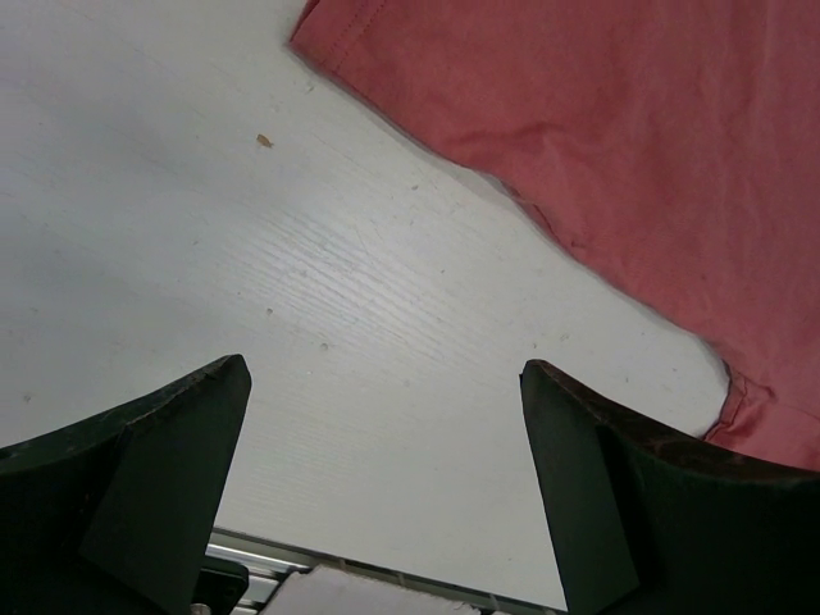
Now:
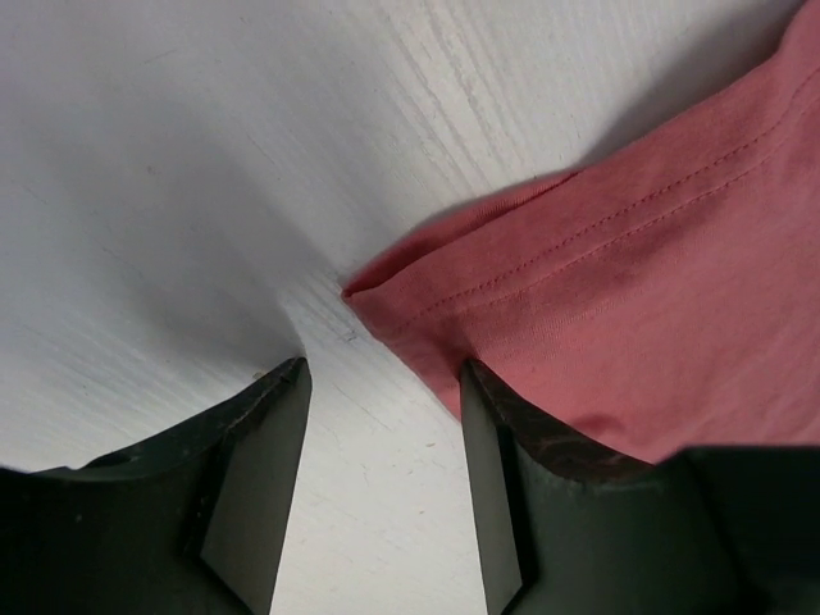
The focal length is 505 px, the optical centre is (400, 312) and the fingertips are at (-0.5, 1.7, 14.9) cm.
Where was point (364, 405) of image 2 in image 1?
[345, 153]
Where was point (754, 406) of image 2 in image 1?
[685, 87]
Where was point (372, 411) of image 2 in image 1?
[353, 158]
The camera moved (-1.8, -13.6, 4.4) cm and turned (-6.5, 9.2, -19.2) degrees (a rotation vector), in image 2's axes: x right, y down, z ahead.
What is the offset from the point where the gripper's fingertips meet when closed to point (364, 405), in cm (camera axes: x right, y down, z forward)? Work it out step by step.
In image 1: (345, 153)
Lens distortion: small
Corrected for the turn = (345, 153) rotated by (6.5, -9.2, 19.2) degrees = (328, 60)
Disparity in y = 60 - 405 = -345 px
Pixels from centre = 60 - 312 = -252 px
Depth = (focal length · move down - pixels from centre · move ahead) / disparity = (505 · (-13.6) - (-252) · 4.4) / (-345) = (-6868 - (-1108.8)) / (-345) = -5759.2 / (-345) = 16.7 cm
Right of the camera = (x - centre x) · depth / focal length = (364 - 400) · 16.7 / 505 = -1.2 cm
Down from the camera = (y - centre y) · depth / focal length = (405 - 312) · 16.7 / 505 = 3.1 cm
Offset = (right, down, depth) - fingertips = (-1.2, 3.1, 16.7) - (-0.5, 1.7, 14.9) = (-0.7, 1.4, 1.8) cm
Is that point where the fingertips would close? no
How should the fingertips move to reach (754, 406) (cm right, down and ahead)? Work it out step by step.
In image 1: (685, 87)
Lens distortion: small
Corrected for the turn = (685, 87) rotated by (6.5, -9.2, 19.2) degrees = (660, 130)
Disparity in y = 130 - 406 = -276 px
Pixels from centre = 130 - 312 = -182 px
Depth = (focal length · move down - pixels from centre · move ahead) / disparity = (505 · (-13.6) - (-182) · 4.4) / (-276) = (-6868 - (-800.8)) / (-276) = -6067.2 / (-276) = 22.0 cm
Right of the camera ≈ 15.6 cm
Down from the camera ≈ 4.2 cm
Offset = (right, down, depth) - fingertips = (15.6, 4.2, 22.0) - (-0.5, 1.7, 14.9) = (16.1, 2.5, 7.1) cm
Is that point where the fingertips would close? no
